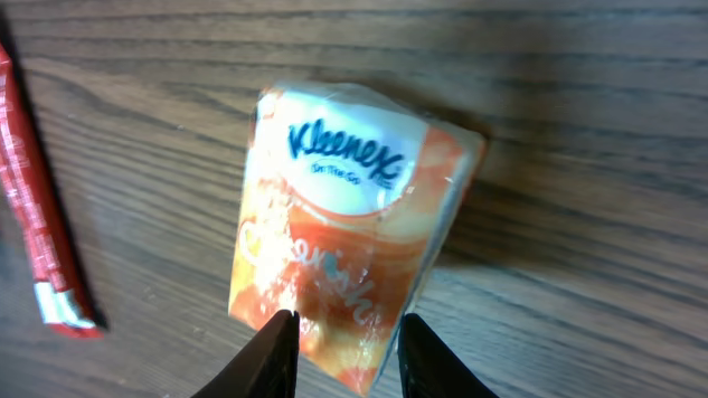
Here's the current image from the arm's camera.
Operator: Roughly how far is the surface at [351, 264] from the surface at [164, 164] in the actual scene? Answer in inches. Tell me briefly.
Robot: About 3.7 inches.
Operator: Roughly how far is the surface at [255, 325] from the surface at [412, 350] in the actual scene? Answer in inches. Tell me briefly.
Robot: About 1.9 inches.
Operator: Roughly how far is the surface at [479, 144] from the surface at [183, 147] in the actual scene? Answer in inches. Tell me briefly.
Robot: About 4.0 inches.
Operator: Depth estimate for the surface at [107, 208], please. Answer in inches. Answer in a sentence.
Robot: That's 6.2 inches.
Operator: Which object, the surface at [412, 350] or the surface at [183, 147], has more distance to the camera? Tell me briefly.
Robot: Probably the surface at [183, 147].
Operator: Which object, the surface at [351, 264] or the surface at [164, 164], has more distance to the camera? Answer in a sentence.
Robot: The surface at [164, 164] is farther.
